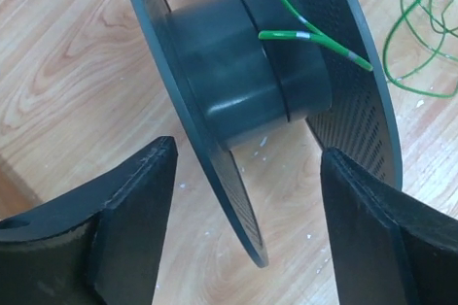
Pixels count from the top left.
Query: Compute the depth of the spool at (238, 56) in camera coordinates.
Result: 7.5 inches
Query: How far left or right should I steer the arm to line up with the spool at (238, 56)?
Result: 0.2 inches left
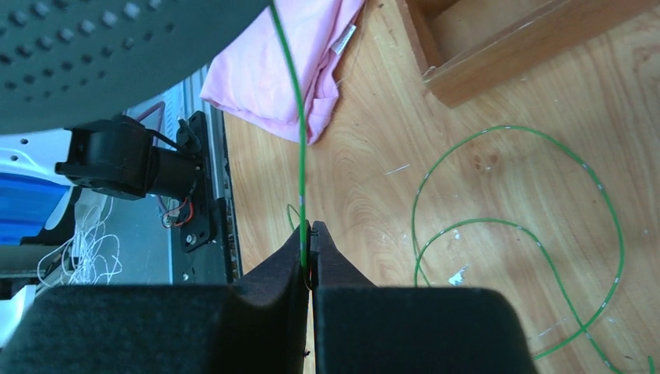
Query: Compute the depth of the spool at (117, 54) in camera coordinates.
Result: 2.4 inches
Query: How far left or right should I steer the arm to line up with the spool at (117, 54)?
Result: 1.3 inches left
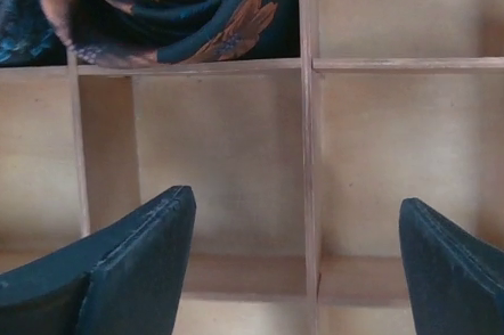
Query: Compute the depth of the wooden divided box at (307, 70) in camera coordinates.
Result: 6.9 inches
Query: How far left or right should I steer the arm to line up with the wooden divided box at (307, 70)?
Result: 0.1 inches right
